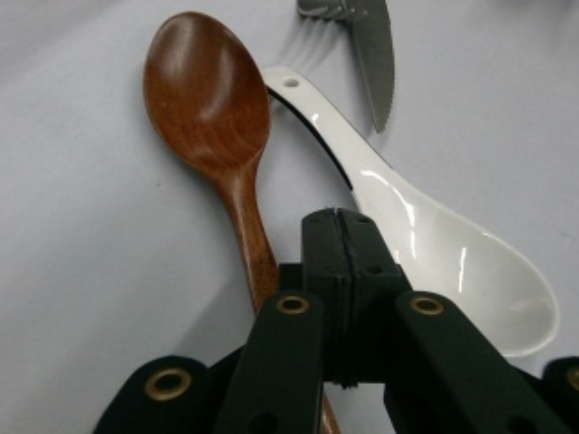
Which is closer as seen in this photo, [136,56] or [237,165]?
[237,165]

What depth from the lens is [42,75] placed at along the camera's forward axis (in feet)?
0.483

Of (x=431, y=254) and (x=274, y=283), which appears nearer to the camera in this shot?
(x=274, y=283)

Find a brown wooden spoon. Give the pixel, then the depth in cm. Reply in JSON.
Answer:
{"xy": [207, 91], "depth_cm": 13.8}

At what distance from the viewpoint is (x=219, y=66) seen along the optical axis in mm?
142

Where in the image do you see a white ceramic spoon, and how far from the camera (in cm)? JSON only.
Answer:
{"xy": [451, 254], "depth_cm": 12.5}

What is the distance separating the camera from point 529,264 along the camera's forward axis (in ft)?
0.380

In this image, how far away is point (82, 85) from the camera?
0.147 meters

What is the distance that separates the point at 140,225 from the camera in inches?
4.93

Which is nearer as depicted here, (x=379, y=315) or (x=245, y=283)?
(x=379, y=315)

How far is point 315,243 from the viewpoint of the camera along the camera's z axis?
0.089 m

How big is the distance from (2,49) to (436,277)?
17.6 centimetres

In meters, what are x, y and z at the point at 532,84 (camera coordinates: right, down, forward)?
(0.121, -0.066, 0.191)

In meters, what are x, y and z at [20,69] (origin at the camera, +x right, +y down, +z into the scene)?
(-0.099, -0.055, 0.147)

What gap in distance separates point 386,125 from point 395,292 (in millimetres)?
102

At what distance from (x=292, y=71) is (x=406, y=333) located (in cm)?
11.9

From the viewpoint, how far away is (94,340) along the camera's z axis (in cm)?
10.8

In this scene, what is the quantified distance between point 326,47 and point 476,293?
125 mm

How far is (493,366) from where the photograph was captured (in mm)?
55
